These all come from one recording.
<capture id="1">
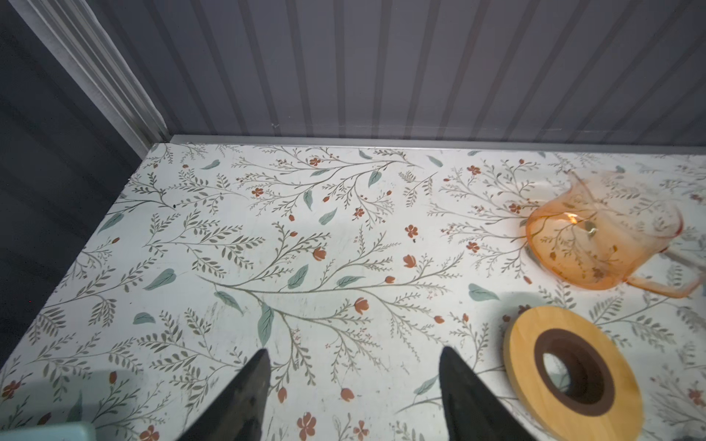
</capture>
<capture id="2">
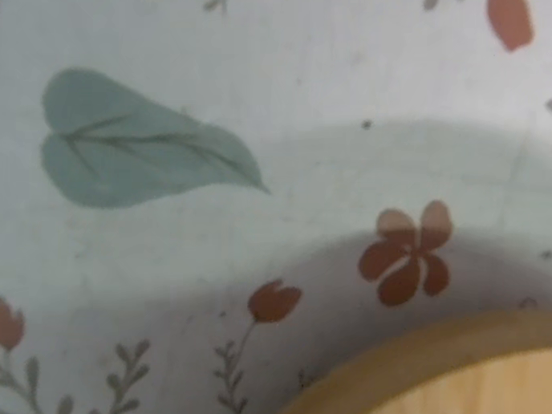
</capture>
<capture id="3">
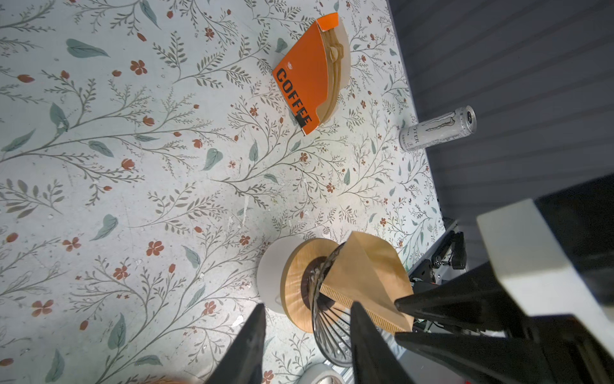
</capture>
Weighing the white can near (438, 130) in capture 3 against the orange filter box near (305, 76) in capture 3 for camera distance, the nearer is the orange filter box.
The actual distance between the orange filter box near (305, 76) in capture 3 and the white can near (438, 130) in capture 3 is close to 32.7 cm.
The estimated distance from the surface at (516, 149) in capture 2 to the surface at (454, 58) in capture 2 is 1.7 cm.
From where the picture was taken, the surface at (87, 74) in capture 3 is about 23.1 cm away.
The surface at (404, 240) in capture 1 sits 30.4 cm from the camera.
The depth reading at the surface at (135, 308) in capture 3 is 23.5 cm.
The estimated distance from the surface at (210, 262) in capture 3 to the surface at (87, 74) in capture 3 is 23.7 cm.
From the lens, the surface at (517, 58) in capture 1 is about 33.4 cm away.
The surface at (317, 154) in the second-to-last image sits 8.4 cm from the camera.
